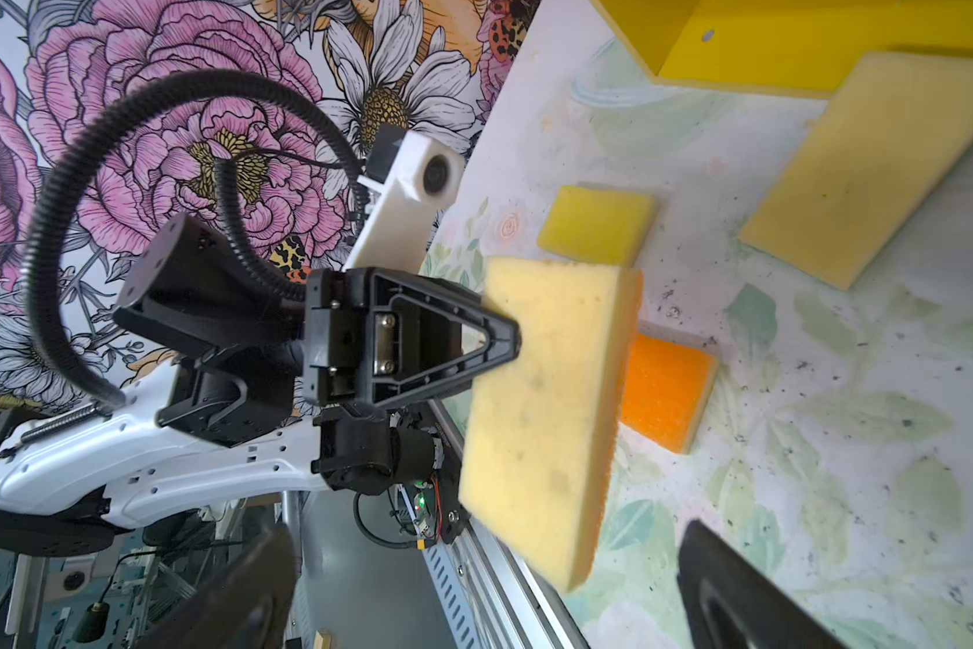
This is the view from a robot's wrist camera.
<question>With a depth crop keeping only points farther than some threshold, which of the yellow sponge seen at column 595, row 229 or the cream rectangular foam sponge seen at column 540, row 439 could be kept while the other is removed?</question>
<answer>the yellow sponge</answer>
<question>If depth keying removed only the more distant of the cream rectangular foam sponge seen at column 540, row 439 and the yellow sponge seen at column 595, row 229, would the yellow sponge seen at column 595, row 229 disappear from the picture?</question>
<answer>yes</answer>
